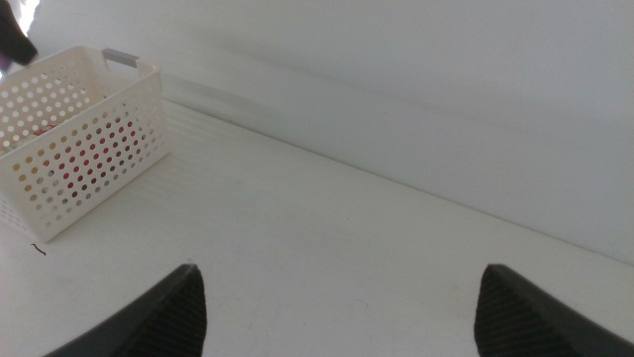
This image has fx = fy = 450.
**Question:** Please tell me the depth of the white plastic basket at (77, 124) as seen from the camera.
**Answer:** It's about 21.2 in away.

